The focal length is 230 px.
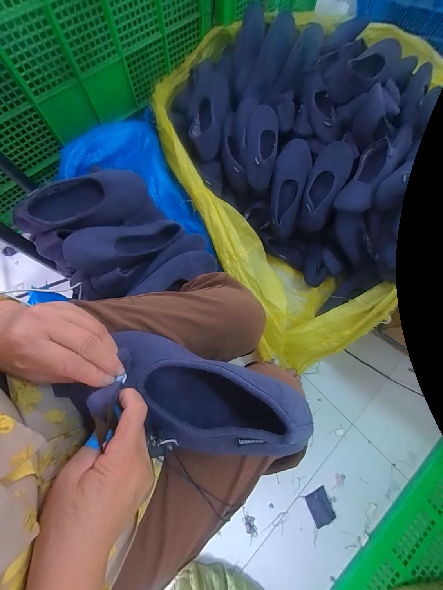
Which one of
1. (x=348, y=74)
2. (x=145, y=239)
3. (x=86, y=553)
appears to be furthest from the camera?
(x=348, y=74)

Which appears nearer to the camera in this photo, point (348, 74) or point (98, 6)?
point (98, 6)

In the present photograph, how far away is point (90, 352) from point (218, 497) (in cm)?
19.9

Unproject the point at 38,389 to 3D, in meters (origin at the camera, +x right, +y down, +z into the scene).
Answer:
(-0.183, 0.094, 0.235)

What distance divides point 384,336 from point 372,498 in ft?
1.504

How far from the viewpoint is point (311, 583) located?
1.989 feet

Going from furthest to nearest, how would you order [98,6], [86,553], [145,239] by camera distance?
1. [98,6]
2. [145,239]
3. [86,553]

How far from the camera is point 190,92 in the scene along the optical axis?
0.838m

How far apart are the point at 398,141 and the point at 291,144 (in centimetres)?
34.8

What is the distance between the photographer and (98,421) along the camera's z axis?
20.3 centimetres

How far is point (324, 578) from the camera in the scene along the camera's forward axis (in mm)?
609

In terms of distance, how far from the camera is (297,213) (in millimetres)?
752

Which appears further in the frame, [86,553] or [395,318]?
[395,318]

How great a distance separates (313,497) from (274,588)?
0.225m

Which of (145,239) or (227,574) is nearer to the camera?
(145,239)

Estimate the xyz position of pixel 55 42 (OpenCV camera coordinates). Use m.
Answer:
(-0.406, -0.619, 0.569)

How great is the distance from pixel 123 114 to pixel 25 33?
0.305m

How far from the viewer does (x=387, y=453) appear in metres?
0.691

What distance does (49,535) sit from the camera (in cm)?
16.5

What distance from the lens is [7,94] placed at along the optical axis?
572 mm

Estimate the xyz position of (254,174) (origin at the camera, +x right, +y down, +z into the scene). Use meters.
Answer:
(0.098, -0.359, 0.692)

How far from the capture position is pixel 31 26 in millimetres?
526

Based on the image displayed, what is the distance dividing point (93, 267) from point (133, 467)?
38.9 centimetres
